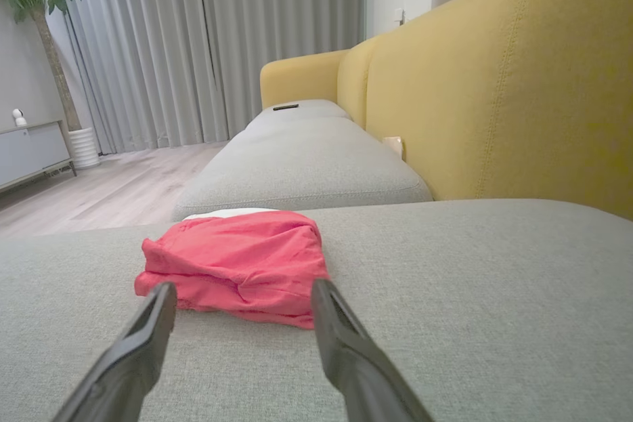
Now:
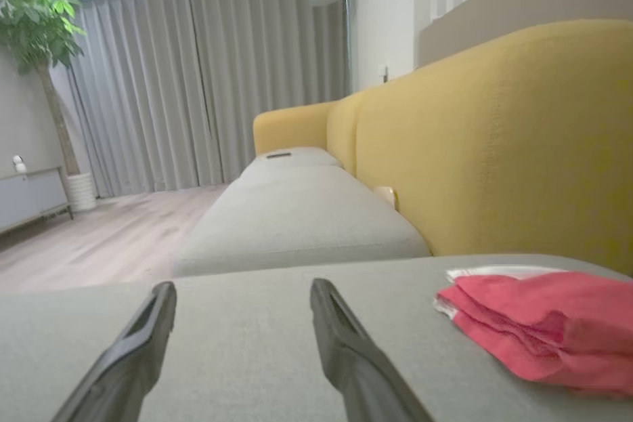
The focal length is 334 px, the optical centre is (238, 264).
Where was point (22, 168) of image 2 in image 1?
[22, 122]
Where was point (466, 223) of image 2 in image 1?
[471, 170]
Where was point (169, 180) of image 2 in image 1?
[173, 136]
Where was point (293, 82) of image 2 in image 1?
[304, 30]
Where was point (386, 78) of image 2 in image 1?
[402, 22]
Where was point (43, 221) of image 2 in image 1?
[46, 178]
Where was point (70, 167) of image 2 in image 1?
[71, 122]
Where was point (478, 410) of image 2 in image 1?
[460, 328]
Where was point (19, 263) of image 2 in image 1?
[25, 219]
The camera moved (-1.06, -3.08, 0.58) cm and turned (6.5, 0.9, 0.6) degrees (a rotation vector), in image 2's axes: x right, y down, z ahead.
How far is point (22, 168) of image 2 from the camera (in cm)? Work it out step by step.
Same point in image 1: (22, 122)
Lens distortion: small
Without the rotation = (22, 122) rotated by (-6.5, -0.9, -0.6) degrees = (22, 166)
Disparity in y = 166 − 168 = -2 px, too small to triangulate
Estimated depth ≈ 300.7 cm
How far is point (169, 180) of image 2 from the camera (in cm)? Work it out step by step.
Same point in image 1: (173, 136)
Lens distortion: small
Without the rotation = (173, 136) rotated by (-6.5, -0.9, -0.6) degrees = (169, 178)
Disparity in y = 178 − 180 = -2 px, too small to triangulate
Estimated depth ≈ 406.0 cm
